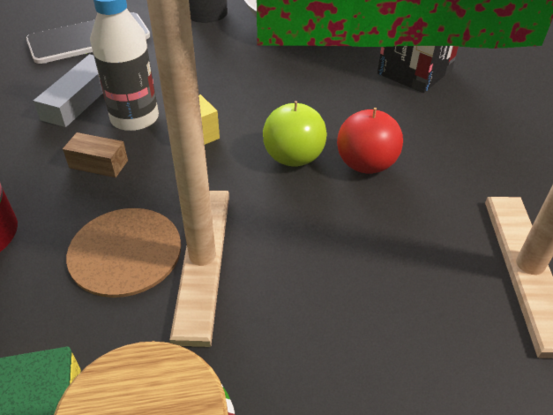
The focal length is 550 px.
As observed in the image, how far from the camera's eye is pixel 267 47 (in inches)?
28.52

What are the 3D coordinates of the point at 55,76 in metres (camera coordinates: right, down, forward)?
(-0.272, -0.161, 0.674)

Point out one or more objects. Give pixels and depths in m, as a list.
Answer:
- coaster [123,252]: 0.472 m
- bottle [123,62]: 0.541 m
- block [70,94]: 0.601 m

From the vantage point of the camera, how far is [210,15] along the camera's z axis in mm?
764

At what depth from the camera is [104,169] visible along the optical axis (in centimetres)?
54.1

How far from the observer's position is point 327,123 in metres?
0.610

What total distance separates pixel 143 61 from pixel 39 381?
32.8cm

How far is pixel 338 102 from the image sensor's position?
0.637 meters

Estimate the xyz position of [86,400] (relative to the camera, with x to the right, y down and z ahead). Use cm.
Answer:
(-8.6, 8.7, 24.9)

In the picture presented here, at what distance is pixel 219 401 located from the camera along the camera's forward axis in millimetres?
250

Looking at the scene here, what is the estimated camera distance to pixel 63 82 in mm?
617

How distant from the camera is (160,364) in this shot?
262 millimetres

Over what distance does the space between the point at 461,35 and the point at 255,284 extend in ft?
0.794
